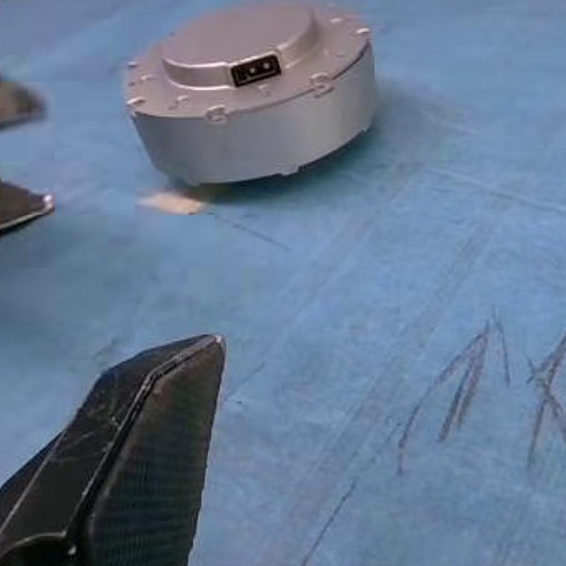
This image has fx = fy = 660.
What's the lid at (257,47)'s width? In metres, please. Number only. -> 0.084
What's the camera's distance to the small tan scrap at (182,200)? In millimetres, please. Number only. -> 238
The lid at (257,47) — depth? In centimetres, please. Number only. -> 21.8
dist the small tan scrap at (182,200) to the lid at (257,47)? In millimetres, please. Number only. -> 60
